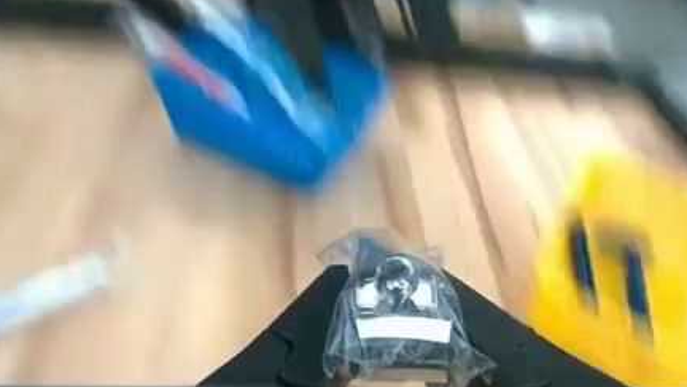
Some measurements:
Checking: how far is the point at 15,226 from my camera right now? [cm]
Roughly 31.7 centimeters from the viewpoint.
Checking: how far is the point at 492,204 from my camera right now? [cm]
Roughly 40.1 centimeters from the viewpoint.
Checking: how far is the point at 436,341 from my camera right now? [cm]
Roughly 7.2 centimeters from the viewpoint.
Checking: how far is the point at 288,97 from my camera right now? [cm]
Roughly 37.9 centimeters from the viewpoint.
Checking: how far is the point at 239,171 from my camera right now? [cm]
Roughly 38.5 centimeters from the viewpoint.
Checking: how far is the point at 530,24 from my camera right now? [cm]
Roughly 66.4 centimeters from the viewpoint.
